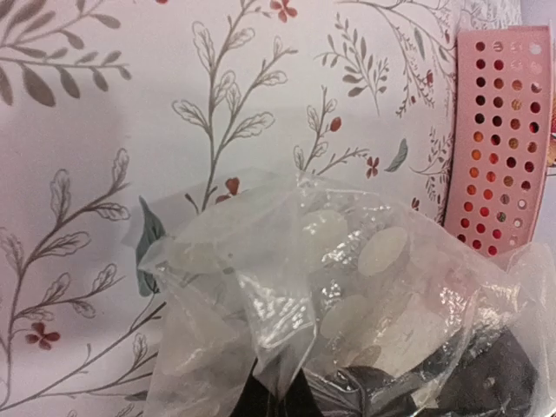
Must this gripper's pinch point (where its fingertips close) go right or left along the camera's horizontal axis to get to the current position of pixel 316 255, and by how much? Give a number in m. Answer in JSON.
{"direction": "right", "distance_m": 0.019}

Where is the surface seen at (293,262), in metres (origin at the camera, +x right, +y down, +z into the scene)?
(0.008, 0.025, 0.127)

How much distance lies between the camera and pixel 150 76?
0.08 meters

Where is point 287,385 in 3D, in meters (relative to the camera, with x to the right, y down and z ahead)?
(0.003, 0.047, 0.067)

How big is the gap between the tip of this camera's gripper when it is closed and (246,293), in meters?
0.03

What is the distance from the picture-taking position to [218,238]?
0.350 ft

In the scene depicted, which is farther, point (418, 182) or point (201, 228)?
point (418, 182)

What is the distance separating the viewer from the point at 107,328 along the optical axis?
87 mm

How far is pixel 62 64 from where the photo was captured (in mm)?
61

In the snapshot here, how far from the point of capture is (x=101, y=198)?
0.257ft

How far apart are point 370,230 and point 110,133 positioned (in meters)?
0.13

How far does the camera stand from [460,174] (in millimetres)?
216

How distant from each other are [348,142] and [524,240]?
172 millimetres

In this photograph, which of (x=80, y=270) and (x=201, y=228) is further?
(x=201, y=228)

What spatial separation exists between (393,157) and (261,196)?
0.09m

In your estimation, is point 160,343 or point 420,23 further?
point 420,23

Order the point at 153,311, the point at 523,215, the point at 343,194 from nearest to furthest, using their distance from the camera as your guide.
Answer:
the point at 153,311 < the point at 343,194 < the point at 523,215

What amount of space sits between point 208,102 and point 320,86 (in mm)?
51

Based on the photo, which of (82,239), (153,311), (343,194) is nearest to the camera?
(82,239)

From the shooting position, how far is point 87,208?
76 mm

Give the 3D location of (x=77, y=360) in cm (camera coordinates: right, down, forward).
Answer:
(-7.3, 5.8, 8.2)

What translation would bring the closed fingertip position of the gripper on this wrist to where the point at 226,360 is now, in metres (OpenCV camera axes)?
(-0.021, 0.013, 0.018)

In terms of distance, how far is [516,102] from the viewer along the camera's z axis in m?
0.16

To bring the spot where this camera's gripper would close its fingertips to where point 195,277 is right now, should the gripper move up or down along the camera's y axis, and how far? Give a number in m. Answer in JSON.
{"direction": "up", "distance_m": 0.025}

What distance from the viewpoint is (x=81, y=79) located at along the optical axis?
0.07m

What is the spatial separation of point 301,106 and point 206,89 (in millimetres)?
41

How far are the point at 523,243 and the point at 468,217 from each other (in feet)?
0.18
